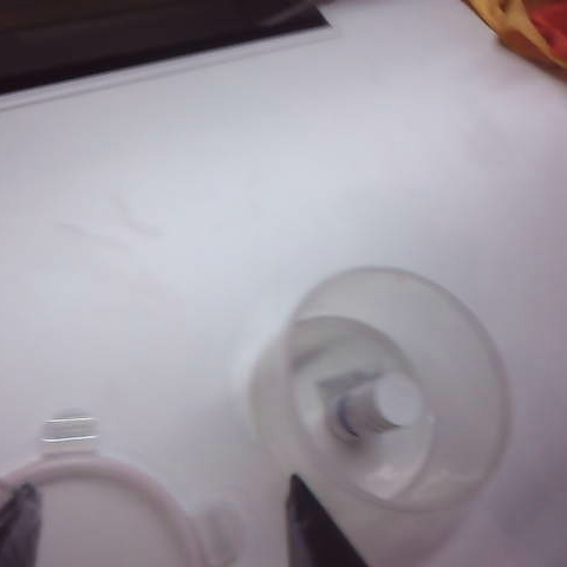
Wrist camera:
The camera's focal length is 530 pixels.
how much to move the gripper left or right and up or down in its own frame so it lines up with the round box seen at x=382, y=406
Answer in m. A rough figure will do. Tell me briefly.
Go 0.11m to the right and 0.14m down.
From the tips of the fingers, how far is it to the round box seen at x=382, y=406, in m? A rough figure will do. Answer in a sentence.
Measured at the fingertips, my distance to the round box seen at x=382, y=406 is 0.25m.
